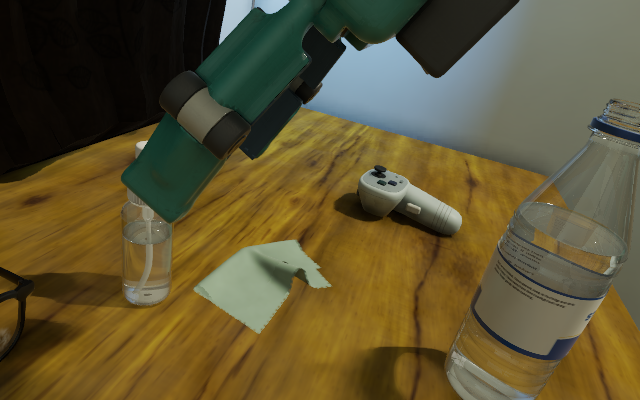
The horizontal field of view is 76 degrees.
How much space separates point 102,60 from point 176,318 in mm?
354

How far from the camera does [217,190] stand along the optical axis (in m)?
0.49

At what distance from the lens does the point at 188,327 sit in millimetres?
299

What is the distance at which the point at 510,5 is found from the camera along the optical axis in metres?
0.12

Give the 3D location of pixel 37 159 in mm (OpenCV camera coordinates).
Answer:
(-288, -41, 418)

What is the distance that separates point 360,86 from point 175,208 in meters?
0.78

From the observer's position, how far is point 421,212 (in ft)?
1.64

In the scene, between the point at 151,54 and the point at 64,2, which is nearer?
the point at 64,2

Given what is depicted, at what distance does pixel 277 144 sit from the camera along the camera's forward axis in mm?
671

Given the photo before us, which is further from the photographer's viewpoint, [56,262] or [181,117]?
[56,262]

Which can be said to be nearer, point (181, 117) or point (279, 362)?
point (181, 117)

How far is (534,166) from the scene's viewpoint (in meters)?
0.83

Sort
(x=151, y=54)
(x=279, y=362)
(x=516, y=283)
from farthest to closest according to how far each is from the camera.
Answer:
(x=151, y=54) → (x=279, y=362) → (x=516, y=283)

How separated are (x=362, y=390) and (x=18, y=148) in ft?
1.28

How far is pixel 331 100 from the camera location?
0.90 metres

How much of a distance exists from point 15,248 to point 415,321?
13.33 inches

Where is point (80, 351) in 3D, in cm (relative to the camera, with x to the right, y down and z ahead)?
(-15.4, 9.8, 26.4)

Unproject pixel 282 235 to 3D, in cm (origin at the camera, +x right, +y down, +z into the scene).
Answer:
(-4.0, 3.7, 43.2)

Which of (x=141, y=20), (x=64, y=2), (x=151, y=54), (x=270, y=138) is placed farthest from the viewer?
(x=151, y=54)

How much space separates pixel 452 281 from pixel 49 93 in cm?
46.3

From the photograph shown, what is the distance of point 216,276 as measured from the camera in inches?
13.55

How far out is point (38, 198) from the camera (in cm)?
40.5

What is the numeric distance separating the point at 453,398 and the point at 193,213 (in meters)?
0.30
